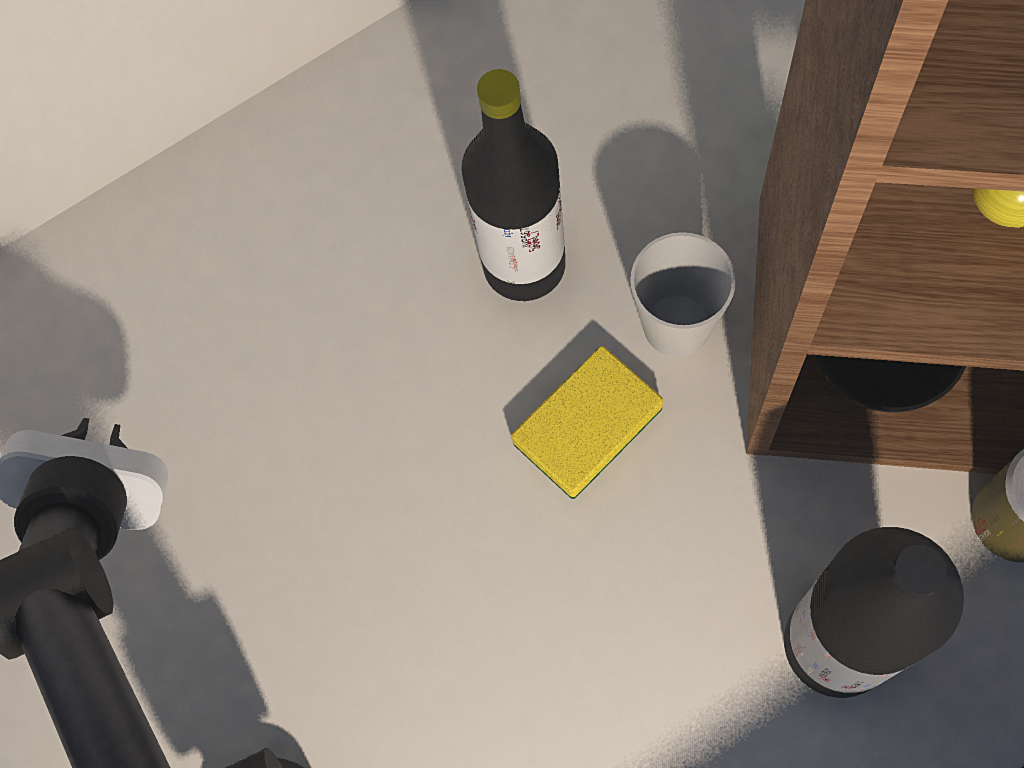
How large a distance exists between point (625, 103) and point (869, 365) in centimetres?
34.2

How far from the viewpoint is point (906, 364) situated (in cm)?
115.1

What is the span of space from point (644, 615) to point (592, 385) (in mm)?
199

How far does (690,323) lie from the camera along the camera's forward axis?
3.921 ft

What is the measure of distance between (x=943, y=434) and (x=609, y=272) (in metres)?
0.32

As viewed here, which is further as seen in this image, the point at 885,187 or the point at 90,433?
the point at 90,433

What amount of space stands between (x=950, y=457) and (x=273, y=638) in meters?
0.59

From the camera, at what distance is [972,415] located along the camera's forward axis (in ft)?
3.73

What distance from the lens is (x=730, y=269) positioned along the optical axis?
110.3 cm

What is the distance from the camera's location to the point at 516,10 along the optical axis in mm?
1317

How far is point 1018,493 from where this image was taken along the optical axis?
40.14 inches

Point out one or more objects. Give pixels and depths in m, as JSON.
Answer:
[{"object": "cup", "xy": [681, 291], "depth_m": 1.197}, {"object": "bottle", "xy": [514, 195], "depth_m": 1.032}]

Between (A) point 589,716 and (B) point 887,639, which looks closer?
(B) point 887,639

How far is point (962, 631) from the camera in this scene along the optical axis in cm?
109.7

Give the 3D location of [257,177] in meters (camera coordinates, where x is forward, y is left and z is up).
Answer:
(1.277, 0.241, 0.196)

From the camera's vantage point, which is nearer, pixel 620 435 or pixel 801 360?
pixel 801 360

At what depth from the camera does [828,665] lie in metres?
0.98

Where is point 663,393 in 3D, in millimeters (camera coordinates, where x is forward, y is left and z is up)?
(1180, -133, -8)
